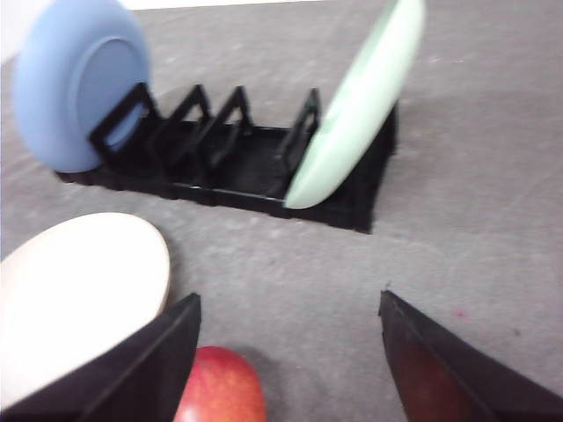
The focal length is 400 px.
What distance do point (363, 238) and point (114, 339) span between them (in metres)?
0.230

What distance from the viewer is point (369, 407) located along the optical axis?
266 millimetres

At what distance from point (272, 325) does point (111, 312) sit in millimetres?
151

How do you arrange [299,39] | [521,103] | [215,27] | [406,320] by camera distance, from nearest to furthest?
[406,320]
[521,103]
[299,39]
[215,27]

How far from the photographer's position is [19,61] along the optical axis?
33.8 cm

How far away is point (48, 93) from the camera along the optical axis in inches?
14.02

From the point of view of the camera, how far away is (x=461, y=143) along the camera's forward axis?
0.401m

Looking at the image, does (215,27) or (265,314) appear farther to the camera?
(215,27)

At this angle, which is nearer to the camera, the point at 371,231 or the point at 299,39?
the point at 371,231

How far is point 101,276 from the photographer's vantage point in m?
0.388

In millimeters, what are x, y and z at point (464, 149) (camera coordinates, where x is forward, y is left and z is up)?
(395, -174, 60)

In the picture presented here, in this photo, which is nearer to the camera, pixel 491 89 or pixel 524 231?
pixel 524 231

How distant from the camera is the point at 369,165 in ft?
1.017

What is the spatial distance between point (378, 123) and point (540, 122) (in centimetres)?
24.1

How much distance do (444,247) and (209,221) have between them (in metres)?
0.224

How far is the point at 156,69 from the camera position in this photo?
0.645 meters

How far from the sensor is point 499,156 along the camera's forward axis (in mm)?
379

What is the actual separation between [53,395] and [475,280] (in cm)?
30.0

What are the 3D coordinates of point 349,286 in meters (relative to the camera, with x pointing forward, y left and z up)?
(0.326, -0.050, -0.063)

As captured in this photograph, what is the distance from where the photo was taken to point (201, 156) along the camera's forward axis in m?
0.379

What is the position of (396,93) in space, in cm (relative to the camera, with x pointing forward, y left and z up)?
(25.3, -6.8, 7.4)

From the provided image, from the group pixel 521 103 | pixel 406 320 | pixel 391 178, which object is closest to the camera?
pixel 406 320

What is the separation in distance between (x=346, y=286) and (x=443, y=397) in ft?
0.803
